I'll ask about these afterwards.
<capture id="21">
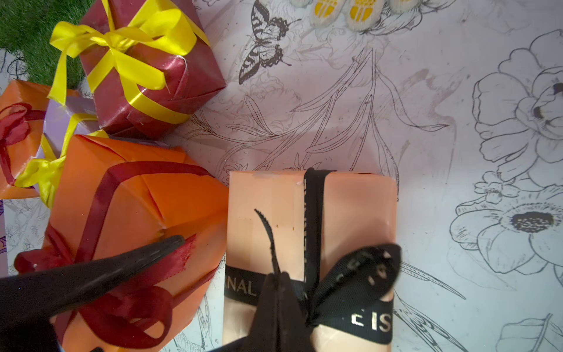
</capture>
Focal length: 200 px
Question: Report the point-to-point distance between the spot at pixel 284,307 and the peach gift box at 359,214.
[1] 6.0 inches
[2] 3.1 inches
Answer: [2]

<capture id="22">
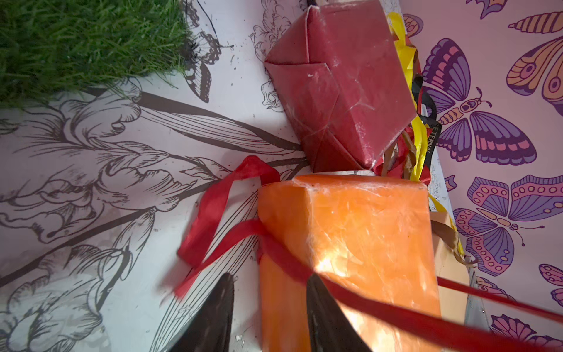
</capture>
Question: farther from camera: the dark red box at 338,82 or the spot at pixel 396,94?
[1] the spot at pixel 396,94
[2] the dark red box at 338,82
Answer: [1]

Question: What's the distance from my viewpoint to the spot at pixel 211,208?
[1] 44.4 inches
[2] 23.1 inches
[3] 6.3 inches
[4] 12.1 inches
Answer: [3]

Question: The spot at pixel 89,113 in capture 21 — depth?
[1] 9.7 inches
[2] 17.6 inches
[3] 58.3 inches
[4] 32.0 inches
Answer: [1]

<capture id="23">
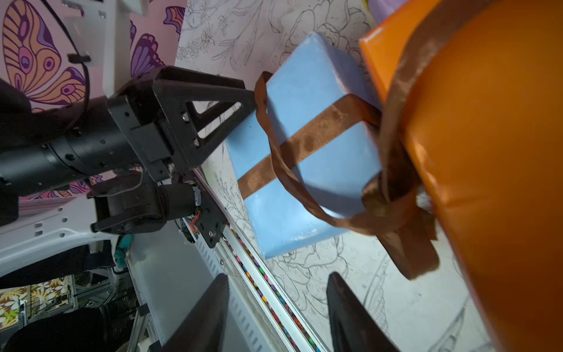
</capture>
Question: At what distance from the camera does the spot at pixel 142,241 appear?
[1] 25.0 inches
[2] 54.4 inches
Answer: [1]

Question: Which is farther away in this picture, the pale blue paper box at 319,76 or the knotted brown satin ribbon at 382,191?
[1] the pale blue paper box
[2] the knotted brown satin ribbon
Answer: [1]

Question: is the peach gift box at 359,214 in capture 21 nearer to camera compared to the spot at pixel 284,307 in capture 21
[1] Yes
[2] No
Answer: [2]

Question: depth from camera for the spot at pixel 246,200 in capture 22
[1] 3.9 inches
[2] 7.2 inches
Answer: [2]

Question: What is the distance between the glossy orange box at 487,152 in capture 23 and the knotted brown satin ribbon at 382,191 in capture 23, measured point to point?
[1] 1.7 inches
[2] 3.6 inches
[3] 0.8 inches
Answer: [1]

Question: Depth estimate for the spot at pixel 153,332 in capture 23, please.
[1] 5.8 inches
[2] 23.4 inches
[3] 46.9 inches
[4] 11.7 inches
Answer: [2]

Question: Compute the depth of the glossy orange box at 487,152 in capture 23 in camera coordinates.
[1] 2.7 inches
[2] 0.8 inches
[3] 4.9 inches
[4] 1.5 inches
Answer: [1]

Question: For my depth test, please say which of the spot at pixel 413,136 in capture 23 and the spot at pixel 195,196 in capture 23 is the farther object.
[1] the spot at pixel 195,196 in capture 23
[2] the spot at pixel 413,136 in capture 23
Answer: [1]

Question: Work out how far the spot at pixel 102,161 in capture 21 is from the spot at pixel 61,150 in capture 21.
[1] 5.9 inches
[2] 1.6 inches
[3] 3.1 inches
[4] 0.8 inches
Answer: [1]

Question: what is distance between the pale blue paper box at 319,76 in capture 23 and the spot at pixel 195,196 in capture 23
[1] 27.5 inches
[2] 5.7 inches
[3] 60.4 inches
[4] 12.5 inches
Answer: [4]

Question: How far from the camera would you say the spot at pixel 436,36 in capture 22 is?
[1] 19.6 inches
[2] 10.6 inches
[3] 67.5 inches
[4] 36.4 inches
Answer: [1]

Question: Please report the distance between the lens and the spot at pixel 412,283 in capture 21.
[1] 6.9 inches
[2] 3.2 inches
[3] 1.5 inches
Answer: [1]

